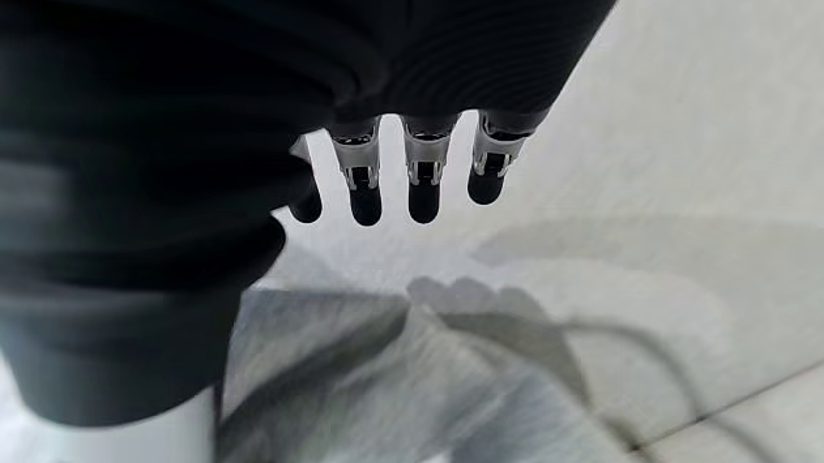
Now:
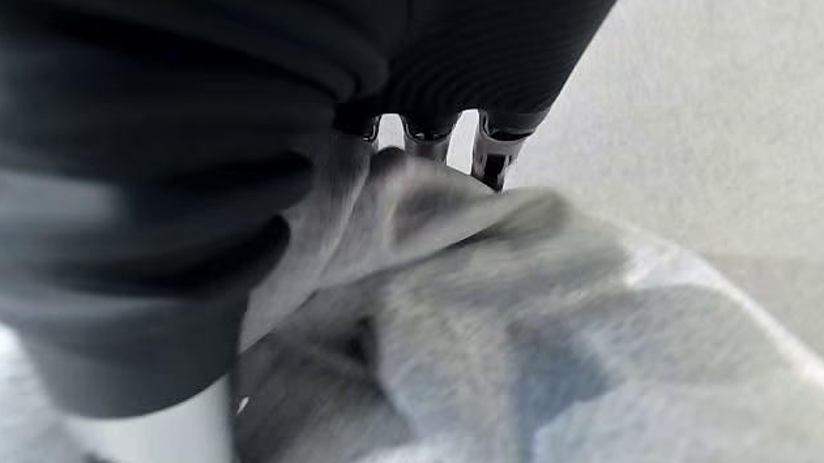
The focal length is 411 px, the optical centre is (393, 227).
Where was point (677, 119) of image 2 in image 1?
[549, 204]
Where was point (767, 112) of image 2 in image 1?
[623, 189]
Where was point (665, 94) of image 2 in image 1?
[533, 185]
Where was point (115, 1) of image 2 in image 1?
on the gripper
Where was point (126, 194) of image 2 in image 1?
on the gripper
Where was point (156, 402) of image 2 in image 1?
on the gripper
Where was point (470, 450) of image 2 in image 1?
out of view
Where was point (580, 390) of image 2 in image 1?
out of view
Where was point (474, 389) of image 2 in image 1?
out of view
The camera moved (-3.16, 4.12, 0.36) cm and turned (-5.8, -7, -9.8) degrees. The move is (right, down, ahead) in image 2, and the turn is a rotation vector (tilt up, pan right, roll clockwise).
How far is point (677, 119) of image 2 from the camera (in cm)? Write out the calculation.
In image 1: (549, 204)
Lens distortion: small
Corrected for the turn = (549, 204) rotated by (5.8, 7, 9.8) degrees = (616, 193)
Parallax in y = 193 - 119 = 74 px
Pixels from centre = 193 - 227 = -34 px
Depth = (focal length * move down - pixels from centre * move ahead) / parallax = (411 * 4.12 - (-34) * 0.36) / 74 = (1693.32 - (-12.24)) / 74 = 1705.56 / 74 = 23.0 cm
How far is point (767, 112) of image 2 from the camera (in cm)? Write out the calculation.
In image 1: (623, 189)
Lens distortion: small
Corrected for the turn = (623, 189) rotated by (5.8, 7, 9.8) degrees = (704, 190)
Parallax in y = 190 - 112 = 78 px
Pixels from centre = 190 - 227 = -37 px
Depth = (focal length * move down - pixels from centre * move ahead) / parallax = (411 * 4.12 - (-37) * 0.36) / 78 = (1693.32 - (-13.32)) / 78 = 1706.64 / 78 = 21.9 cm
